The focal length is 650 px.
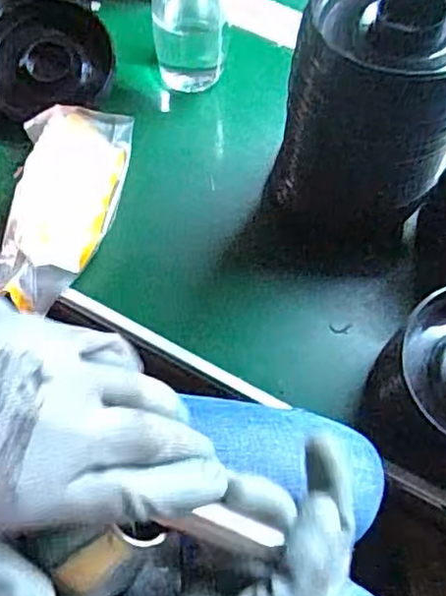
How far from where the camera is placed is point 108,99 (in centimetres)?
61.1

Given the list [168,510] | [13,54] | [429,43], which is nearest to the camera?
[168,510]

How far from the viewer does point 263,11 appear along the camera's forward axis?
712 mm

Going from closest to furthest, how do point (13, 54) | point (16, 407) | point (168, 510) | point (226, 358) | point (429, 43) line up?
1. point (16, 407)
2. point (168, 510)
3. point (429, 43)
4. point (226, 358)
5. point (13, 54)

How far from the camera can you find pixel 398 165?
0.488 metres

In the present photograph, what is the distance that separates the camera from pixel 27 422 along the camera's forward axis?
213 mm

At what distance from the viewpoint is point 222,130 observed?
616 mm

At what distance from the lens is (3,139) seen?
593 millimetres

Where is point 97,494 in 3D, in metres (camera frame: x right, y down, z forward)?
(-0.045, 0.070, 0.230)

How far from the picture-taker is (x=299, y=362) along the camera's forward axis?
536mm

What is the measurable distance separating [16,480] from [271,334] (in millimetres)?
358

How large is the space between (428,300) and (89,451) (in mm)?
316

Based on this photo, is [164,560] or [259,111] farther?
[259,111]

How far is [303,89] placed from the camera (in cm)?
47.4

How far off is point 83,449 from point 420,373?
31.0cm

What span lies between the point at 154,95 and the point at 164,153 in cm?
6.2

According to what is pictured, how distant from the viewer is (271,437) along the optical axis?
0.416 m

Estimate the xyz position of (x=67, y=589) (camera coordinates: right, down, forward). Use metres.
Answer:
(-0.070, 0.131, 0.286)

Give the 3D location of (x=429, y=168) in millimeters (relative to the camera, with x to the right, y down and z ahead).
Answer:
(145, -91, 479)

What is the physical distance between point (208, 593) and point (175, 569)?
2.2cm

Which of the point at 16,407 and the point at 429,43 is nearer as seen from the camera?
the point at 16,407

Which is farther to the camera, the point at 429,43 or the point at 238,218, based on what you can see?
the point at 238,218

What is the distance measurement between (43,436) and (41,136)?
15.53 inches
